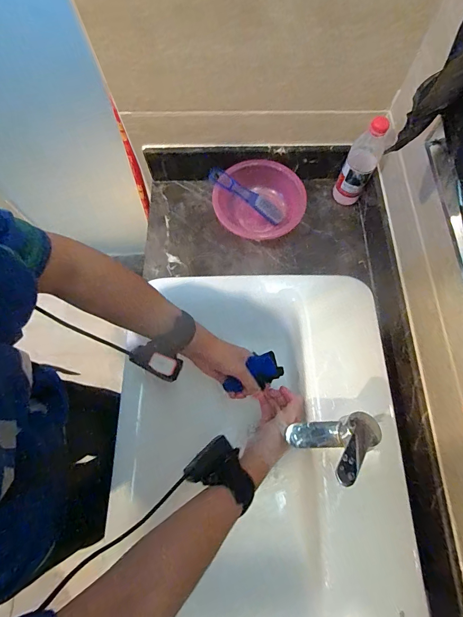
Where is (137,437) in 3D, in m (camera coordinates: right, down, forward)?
(-0.145, 0.199, 0.571)

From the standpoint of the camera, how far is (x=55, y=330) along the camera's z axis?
1.43 m

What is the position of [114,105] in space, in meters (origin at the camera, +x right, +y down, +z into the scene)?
(-0.223, -0.392, 0.640)

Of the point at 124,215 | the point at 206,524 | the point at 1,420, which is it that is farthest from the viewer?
the point at 124,215

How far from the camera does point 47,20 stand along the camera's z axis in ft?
2.07

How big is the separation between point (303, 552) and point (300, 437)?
0.21 metres

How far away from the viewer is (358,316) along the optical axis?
0.59 meters

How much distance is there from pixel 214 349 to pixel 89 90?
71.4cm

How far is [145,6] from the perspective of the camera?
1.579 ft

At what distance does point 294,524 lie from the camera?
587mm

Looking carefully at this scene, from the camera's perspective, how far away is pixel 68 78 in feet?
2.48

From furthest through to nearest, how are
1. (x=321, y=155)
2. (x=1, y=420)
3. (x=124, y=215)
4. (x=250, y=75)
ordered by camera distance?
(x=124, y=215), (x=321, y=155), (x=250, y=75), (x=1, y=420)

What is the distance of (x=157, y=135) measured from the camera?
70.5 cm

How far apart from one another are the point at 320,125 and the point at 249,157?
167 mm

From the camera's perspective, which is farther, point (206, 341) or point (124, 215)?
point (124, 215)

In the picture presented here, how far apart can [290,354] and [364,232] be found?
1.190 ft

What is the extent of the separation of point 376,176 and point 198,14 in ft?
1.44

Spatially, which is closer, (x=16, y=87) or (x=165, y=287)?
(x=165, y=287)

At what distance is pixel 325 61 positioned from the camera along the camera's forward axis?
1.795 ft

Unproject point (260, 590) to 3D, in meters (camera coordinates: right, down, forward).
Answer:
(0.045, 0.410, 0.543)

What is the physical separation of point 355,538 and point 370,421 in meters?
0.22

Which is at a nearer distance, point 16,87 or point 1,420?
point 1,420

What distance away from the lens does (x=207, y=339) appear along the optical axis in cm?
50.8
